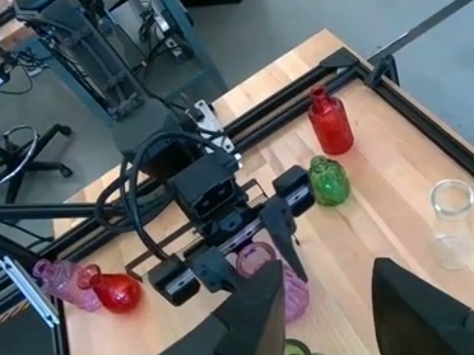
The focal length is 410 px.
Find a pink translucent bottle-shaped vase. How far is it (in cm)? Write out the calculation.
Pixel: (57, 272)
Edge pixels: (61, 299), (77, 266)
Size in the image = sqrt((77 - 61)**2 + (299 - 266)**2) = 37 px
Physical size ~ 6.3 cm
Distance = focal length * physical size / size in the image = 410 * 6.3 / 37 = 69.8 cm
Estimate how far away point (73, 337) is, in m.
0.73
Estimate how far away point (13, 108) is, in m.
3.15
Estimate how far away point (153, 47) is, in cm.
254.6
